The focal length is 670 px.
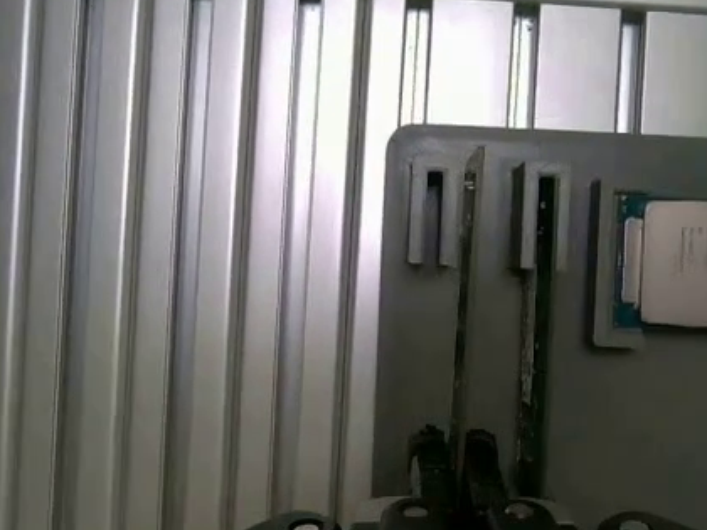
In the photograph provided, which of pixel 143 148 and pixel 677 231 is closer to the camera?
pixel 677 231

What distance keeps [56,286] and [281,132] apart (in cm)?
9.9

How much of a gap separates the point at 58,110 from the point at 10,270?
0.061m

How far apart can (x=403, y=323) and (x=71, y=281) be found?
0.401ft

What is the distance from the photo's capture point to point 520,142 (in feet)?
0.754

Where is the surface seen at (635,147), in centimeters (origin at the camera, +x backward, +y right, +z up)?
(-22.7, 10.0, 4.2)

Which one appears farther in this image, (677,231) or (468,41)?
(468,41)

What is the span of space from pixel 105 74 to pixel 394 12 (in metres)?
0.108

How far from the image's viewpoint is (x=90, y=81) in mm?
249

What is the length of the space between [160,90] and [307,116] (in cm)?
5.4

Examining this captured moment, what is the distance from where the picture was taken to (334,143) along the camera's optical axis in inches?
9.53

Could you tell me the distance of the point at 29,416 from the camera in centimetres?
24.6

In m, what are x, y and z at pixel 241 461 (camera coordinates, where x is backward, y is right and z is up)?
(-0.242, -0.040, -0.071)

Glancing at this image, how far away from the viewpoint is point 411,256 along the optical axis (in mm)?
217

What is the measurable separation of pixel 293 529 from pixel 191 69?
190 mm

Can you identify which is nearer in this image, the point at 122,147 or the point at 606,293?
the point at 606,293

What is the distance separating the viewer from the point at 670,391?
22.5cm

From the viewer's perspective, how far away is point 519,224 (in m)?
0.212

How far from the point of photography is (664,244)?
21.3 centimetres

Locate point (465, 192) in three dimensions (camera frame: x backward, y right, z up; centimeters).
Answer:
(-22.5, 3.8, 2.5)

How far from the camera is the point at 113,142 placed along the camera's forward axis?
246 millimetres
